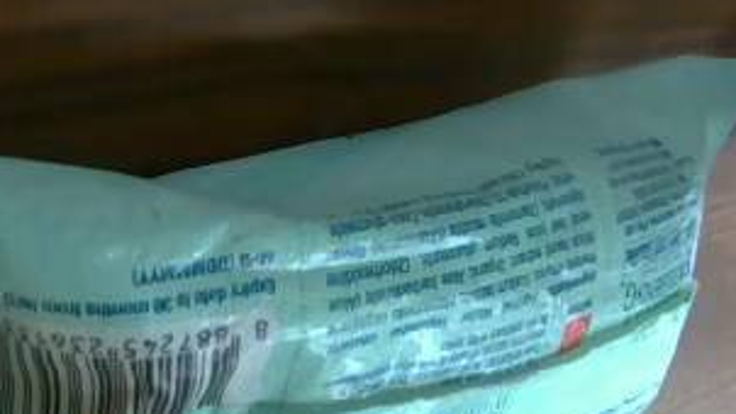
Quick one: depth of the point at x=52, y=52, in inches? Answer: Around 3 inches.
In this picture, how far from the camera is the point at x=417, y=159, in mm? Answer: 103 millimetres from the camera.
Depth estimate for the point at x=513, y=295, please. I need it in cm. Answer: About 10 centimetres from the camera.
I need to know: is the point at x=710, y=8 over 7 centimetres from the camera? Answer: Yes
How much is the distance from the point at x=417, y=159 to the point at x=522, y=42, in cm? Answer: I get 4 centimetres.
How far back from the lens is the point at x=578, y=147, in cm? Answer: The point at x=578, y=147 sits about 11 centimetres away.
